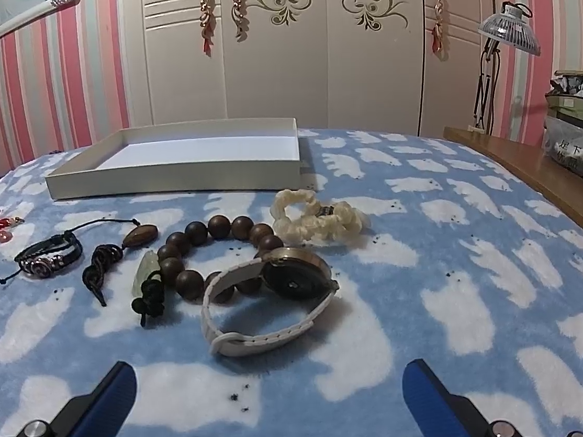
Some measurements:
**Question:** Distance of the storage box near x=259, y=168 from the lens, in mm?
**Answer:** around 326 mm

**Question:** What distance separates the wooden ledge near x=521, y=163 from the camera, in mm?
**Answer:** around 498 mm

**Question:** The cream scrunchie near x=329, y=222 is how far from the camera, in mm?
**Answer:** around 235 mm

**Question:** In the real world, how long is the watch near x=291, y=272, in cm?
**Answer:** around 7.9 cm

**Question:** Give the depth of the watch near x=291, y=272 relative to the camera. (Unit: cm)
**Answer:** around 18.2 cm

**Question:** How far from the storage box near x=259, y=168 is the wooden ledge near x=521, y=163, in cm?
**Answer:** around 58.4 cm

